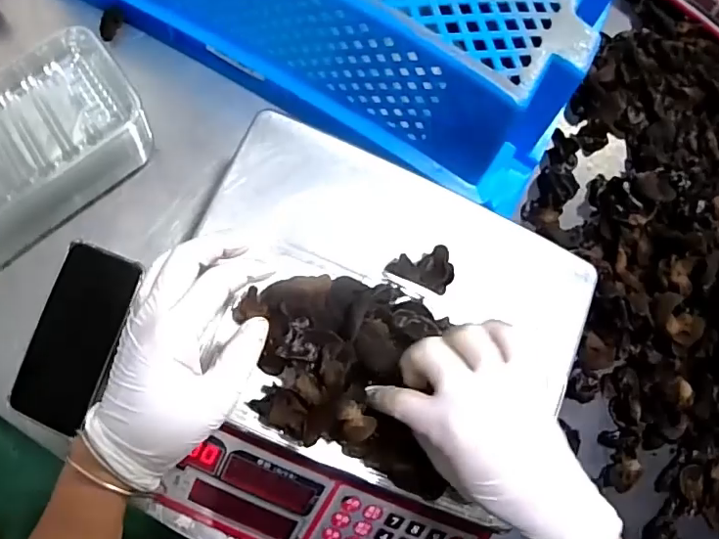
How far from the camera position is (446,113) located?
47.0 centimetres

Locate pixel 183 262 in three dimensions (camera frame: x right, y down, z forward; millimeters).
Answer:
(-94, -4, 312)

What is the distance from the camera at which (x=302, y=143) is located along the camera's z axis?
1.422ft

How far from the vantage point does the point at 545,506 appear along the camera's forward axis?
0.302 m

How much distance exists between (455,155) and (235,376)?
0.299 metres

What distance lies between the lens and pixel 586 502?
311mm

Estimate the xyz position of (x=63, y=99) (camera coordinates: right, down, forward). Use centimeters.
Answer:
(-24.9, -14.8, 45.4)

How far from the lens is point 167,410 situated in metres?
0.282

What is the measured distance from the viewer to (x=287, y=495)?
0.418 meters

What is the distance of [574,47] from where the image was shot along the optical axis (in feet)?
1.447

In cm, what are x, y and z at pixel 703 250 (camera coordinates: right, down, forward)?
(33.8, -2.2, 52.1)

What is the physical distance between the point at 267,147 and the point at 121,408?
0.731 feet

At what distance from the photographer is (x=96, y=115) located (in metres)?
0.458

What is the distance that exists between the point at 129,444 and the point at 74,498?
0.051 meters

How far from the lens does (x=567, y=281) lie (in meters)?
0.444
